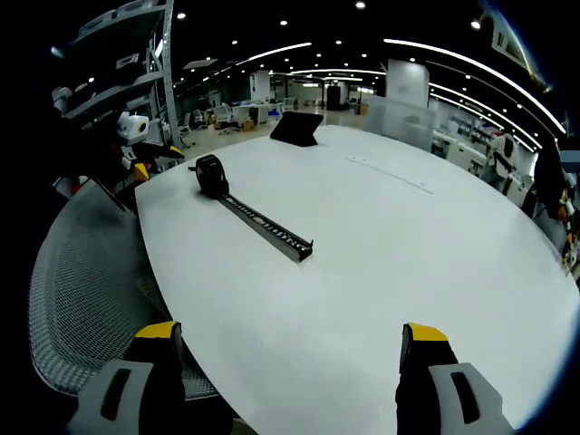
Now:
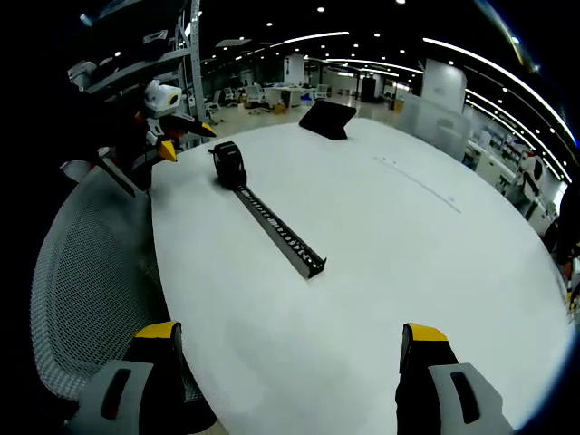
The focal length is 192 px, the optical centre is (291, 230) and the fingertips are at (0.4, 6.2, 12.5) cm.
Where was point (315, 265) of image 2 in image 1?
[304, 249]
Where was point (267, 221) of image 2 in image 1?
[253, 220]
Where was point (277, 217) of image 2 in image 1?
[263, 215]
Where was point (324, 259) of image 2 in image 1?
[311, 242]
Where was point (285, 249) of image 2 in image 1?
[274, 240]
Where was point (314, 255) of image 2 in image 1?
[302, 240]
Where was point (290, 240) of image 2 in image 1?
[277, 232]
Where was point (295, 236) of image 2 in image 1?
[282, 228]
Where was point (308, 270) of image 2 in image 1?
[298, 254]
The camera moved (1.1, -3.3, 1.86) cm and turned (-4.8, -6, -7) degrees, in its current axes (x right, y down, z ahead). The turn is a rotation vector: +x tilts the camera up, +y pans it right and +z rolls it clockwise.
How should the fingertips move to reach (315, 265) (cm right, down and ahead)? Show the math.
Match in image 1: (304, 249)
Lens distortion: small
Without the rotation = (304, 249) rotated by (4.8, 6, 7) degrees = (323, 236)
Shift in y = 236 − 265 = -29 px
Pixels from centre = 236 − 230 = 6 px
Depth = (focal length × move down − pixels from centre × move ahead) / shift = (192 × (-3.3) − 6 × 1.86) / (-29) = (-633.6 − 11.16) / (-29) = -644.76 / (-29) = 22.2 cm
Right of the camera = (x − centre x) × depth / focal length = (315 − 291) × 22.2 / 192 = 2.8 cm
Down from the camera = (y − centre y) × depth / focal length = (265 − 230) × 22.2 / 192 = 4.0 cm
Offset = (right, down, depth) − fingertips = (2.8, 4.0, 22.2) − (0.4, 6.2, 12.5) = (2.4, -2.2, 9.7) cm
Between the fingers? no
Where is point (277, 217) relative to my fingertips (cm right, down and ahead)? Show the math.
Match in image 1: (263, 215)
Lens distortion: small
Without the rotation = (263, 215) rotated by (4.8, 6, 7) degrees = (286, 197)
Shift in y = 197 − 217 = -20 px
Pixels from centre = 197 − 230 = -33 px
Depth = (focal length × move down − pixels from centre × move ahead) / shift = (192 × (-3.3) − (-33) × 1.86) / (-20) = (-633.6 − (-61.38)) / (-20) = -572.22 / (-20) = 28.6 cm
Right of the camera ≈ -2.1 cm
Down from the camera ≈ -2.1 cm
Offset = (right, down, depth) − fingertips = (-2.1, -2.1, 28.6) − (0.4, 6.2, 12.5) = (-2.5, -8.3, 16.1) cm
Between the fingers? no
